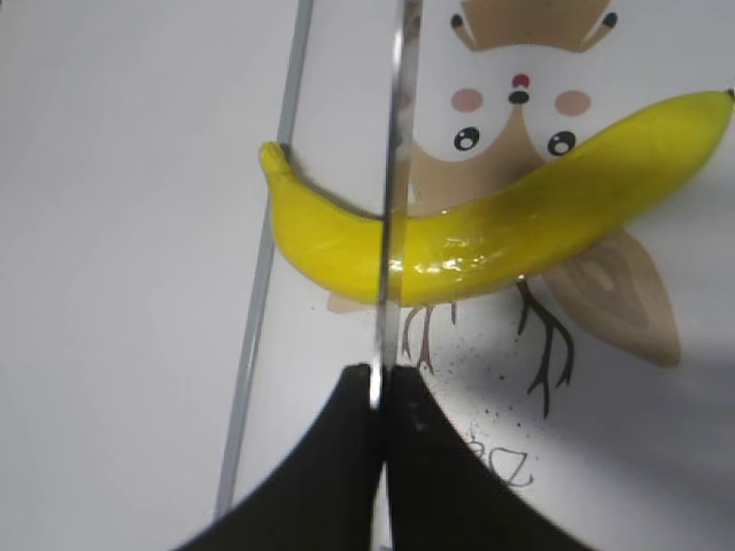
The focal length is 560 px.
- Estimate depth: the banana at x=505, y=224. Tell me briefly.
- Somewhere near 7.9 inches.
- Depth ordering question: the spot at x=403, y=449 in front of the spot at x=230, y=98 relative to the camera? Return a boolean.
- True
- What depth would a depth sensor at the camera report for the spot at x=77, y=168? Tell me briefly.
- The camera is 12.1 inches from the spot at x=77, y=168.
- What's the range from the camera to the spot at x=97, y=429? Tell me briefly.
- It's roughly 11.3 inches from the lens.
- Estimate the camera's range to the spot at x=125, y=525. Tell me briefly.
- 10.9 inches or so.
- what is distance of the spot at x=32, y=99 to the camera
Tell me briefly.
- That's 12.6 inches.
